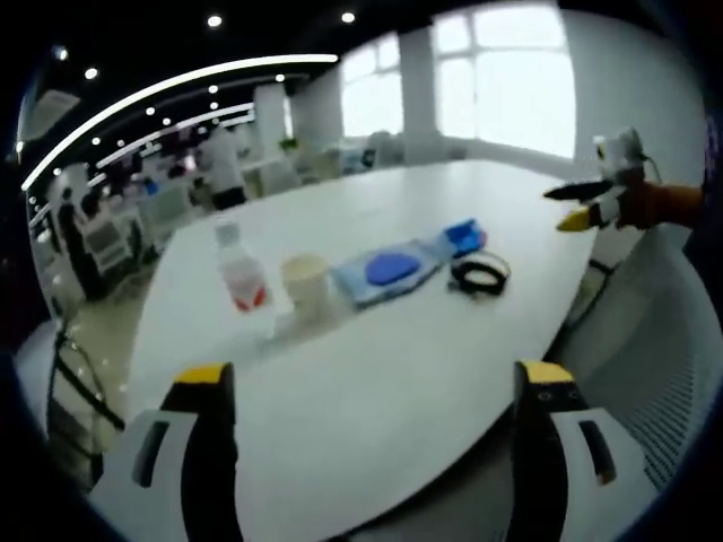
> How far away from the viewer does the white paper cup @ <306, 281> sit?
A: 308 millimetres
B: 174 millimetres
A
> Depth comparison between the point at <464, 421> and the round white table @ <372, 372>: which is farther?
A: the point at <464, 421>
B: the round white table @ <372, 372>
B
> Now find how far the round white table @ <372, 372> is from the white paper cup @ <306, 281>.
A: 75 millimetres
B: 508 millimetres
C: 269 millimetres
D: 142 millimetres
D
